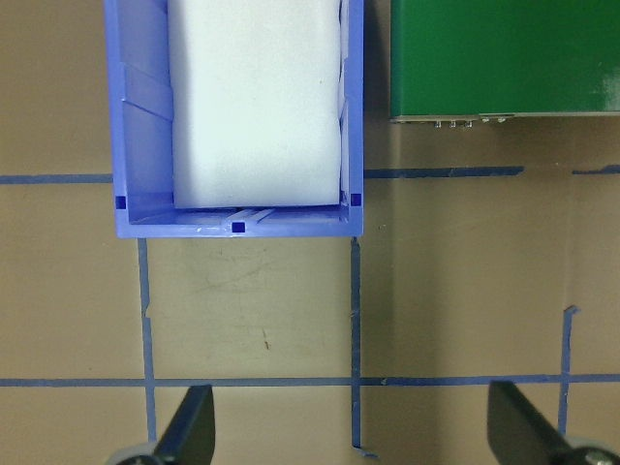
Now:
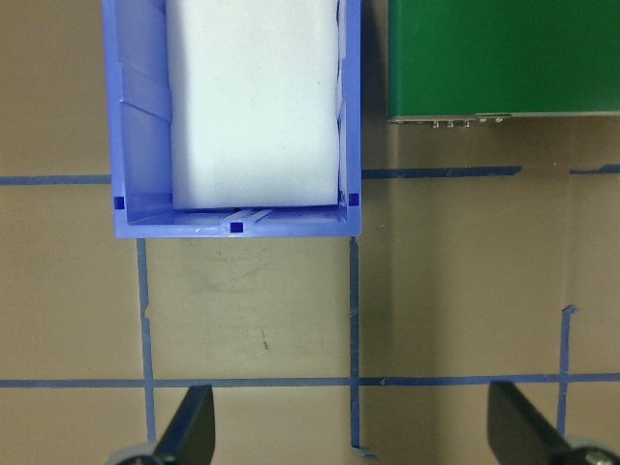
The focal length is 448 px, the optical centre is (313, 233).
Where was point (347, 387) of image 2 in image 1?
[348, 387]
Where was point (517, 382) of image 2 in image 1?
[518, 382]
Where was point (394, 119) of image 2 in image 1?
[396, 119]
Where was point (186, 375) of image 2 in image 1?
[187, 374]
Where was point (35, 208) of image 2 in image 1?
[36, 207]
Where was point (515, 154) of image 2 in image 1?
[518, 154]
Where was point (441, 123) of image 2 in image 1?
[443, 123]
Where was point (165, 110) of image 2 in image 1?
[166, 110]
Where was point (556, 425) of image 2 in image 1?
[557, 426]
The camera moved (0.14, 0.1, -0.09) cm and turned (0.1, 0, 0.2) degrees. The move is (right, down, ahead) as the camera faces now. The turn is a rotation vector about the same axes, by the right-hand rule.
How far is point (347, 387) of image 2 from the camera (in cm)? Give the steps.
Same point in image 1: (348, 387)
Lens distortion: small
Without the rotation = (348, 387) rotated by (-0.1, 0, -0.2) degrees = (349, 388)
Parallax in x = 349 − 347 = 2 px, too small to triangulate
Estimated depth ≈ 51.9 cm
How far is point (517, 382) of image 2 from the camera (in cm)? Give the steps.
Same point in image 1: (518, 382)
Lens distortion: small
Without the rotation = (518, 382) rotated by (-0.1, 0, -0.2) degrees = (519, 382)
Parallax in x = 519 − 517 = 2 px, too small to triangulate
Estimated depth ≈ 51.1 cm
